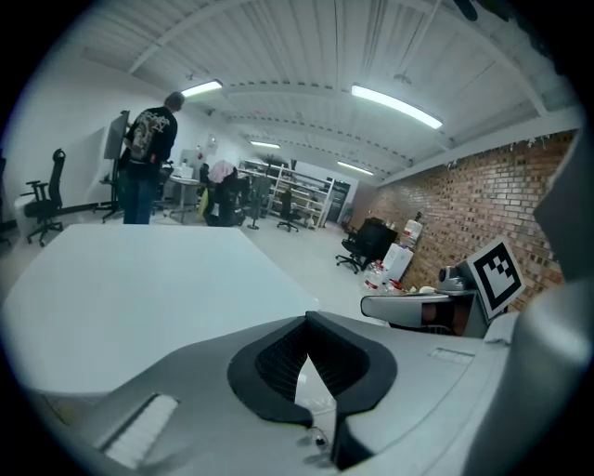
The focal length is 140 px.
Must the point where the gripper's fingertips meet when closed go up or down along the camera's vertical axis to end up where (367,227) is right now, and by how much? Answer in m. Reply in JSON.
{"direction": "up", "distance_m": 0.335}

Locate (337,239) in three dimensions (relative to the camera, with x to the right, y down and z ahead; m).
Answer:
(1.313, -0.038, 4.814)

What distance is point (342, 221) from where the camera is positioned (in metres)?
4.974

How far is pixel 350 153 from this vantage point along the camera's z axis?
12.242 ft

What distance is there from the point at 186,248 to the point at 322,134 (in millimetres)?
3762

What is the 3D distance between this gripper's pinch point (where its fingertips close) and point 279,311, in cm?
23.0

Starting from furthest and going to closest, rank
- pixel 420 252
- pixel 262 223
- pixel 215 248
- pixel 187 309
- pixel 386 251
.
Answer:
pixel 262 223
pixel 386 251
pixel 420 252
pixel 215 248
pixel 187 309

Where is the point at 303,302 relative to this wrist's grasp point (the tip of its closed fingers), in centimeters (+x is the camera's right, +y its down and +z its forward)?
(0.3, 11.3, 24.7)

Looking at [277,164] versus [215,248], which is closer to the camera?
[215,248]

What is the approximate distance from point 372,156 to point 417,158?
127.1cm

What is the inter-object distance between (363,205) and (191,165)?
5278 mm

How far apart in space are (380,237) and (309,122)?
3067 millimetres

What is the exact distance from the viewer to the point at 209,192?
5.087 feet

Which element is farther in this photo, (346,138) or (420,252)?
(346,138)

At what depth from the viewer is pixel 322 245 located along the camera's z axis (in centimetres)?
350.2

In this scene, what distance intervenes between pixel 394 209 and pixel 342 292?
244.7 cm

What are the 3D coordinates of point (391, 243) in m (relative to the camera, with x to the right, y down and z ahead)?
(1.839, 0.052, 2.538)

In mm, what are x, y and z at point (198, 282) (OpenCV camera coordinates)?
(-249, 102, 293)

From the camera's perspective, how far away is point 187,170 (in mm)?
2340

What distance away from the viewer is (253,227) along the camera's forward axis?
10.216 ft

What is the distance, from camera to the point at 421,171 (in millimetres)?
2104

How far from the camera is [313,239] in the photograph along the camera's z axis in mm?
3795

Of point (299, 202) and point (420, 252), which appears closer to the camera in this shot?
point (420, 252)

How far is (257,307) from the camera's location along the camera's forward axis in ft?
0.968

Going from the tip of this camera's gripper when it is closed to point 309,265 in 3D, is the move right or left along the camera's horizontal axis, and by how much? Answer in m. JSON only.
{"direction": "right", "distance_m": 0.148}

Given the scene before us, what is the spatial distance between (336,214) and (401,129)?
3.375 m

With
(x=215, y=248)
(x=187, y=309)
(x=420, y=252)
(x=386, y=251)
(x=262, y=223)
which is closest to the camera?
(x=187, y=309)
